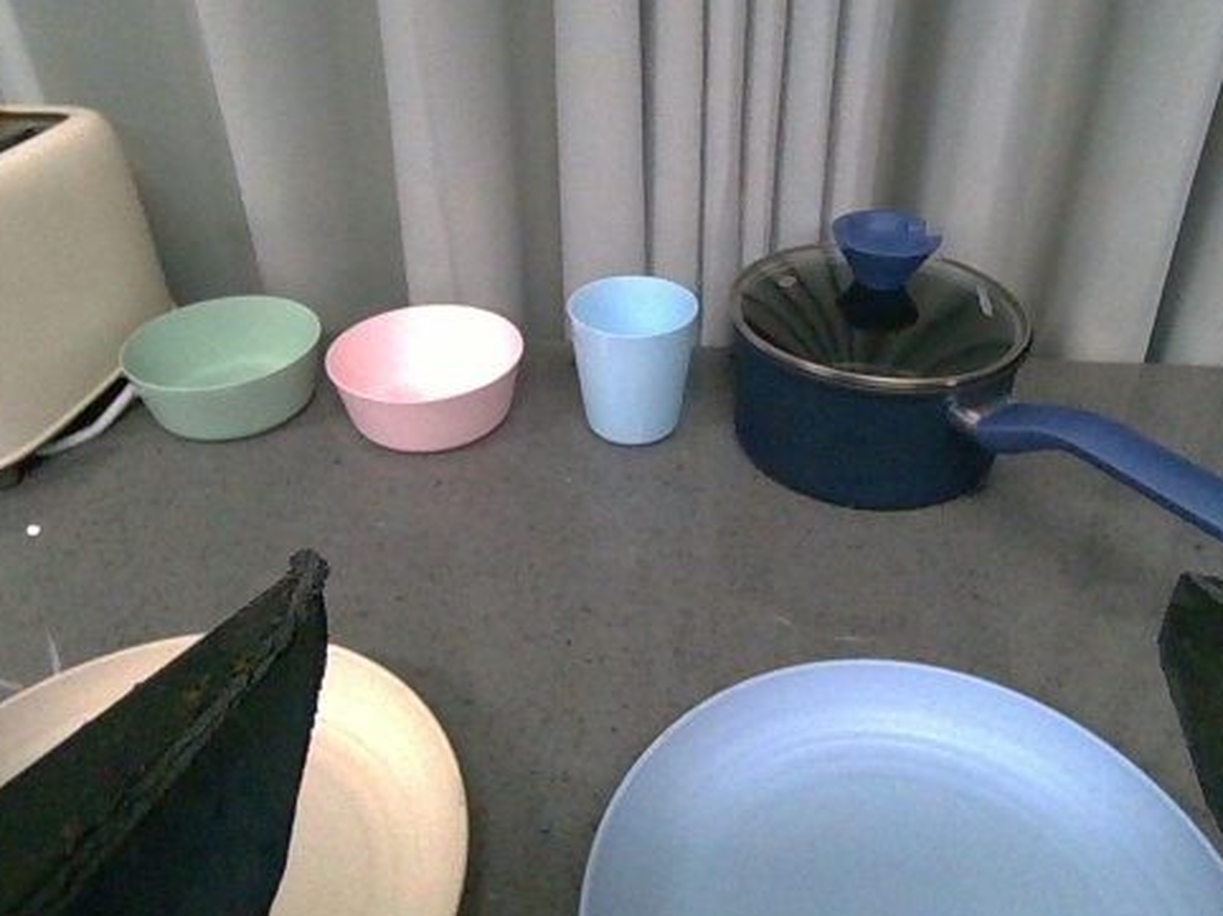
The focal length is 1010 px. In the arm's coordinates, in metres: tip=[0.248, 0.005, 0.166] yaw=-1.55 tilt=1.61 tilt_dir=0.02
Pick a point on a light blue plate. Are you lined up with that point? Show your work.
Light blue plate: pixel (917, 833)
Where the gripper would land if lowered vertically: below the picture
Offset right in the picture ≈ 0.084 m
Offset up in the picture ≈ 0.175 m
Picture right, in the arm's axes = (cos(yaw), sin(yaw)) = (cos(-1.55), sin(-1.55)) = (0.021, -1.000)
Picture up, in the arm's axes = (-sin(yaw), cos(yaw)) = (1.000, 0.021)
Move = offset right * picture right + offset up * picture up = 0.084 * (0.021, -1.000) + 0.175 * (1.000, 0.021) = (0.177, -0.080) m
Goal = tip + move = (0.248, 0.005) + (0.177, -0.080) = (0.425, -0.075) m
Length of the move = sqrt(0.177^2 + (-0.080)^2) = 0.194 m
Lined up (within 0.02 m)? 0.194 >= 0.02, so no
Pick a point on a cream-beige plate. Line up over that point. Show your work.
Cream-beige plate: pixel (386, 805)
Where the gripper would land if lowered vertically: below the picture
Offset right in the picture ≈ -0.114 m
Offset up in the picture ≈ 0.179 m
Picture right, in the arm's axes = (cos(yaw), sin(yaw)) = (cos(-1.55), sin(-1.55)) = (0.021, -1.000)
Picture up, in the arm's axes = (-sin(yaw), cos(yaw)) = (1.000, 0.021)
Move = offset right * picture right + offset up * picture up = -0.114 * (0.021, -1.000) + 0.179 * (1.000, 0.021) = (0.177, 0.118) m
Goal = tip + move = (0.248, 0.005) + (0.177, 0.118) = (0.425, 0.123) m
Length of the move = sqrt(0.177^2 + 0.118^2) = 0.213 m
Lined up already (within 0.02 m)? 0.213 >= 0.02, so no
